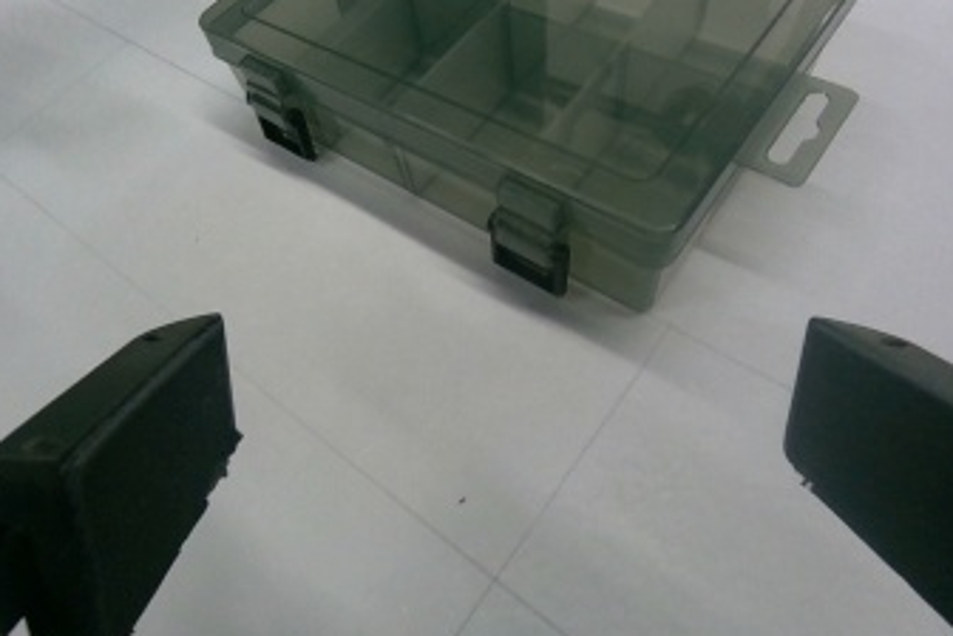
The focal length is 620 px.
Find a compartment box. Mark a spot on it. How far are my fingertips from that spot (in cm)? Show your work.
Where the fingertips would meet: pixel (501, 347), depth ≈ 11.2 cm
Compartment box: pixel (523, 55), depth ≈ 23.1 cm
Ahead = object depth - fingertip depth = 23.1 - 11.2 = 11.9 cm
Right of the fingertips ≈ 1.8 cm
Down from the fingertips ≈ -10.3 cm
Distance = √(ahead² + right² + down²) = √(11.9² + 1.8² + (-10.3)²) = 15.8 cm
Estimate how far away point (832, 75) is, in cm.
23.6
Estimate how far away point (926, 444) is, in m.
0.072
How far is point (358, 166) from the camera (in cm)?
24.9
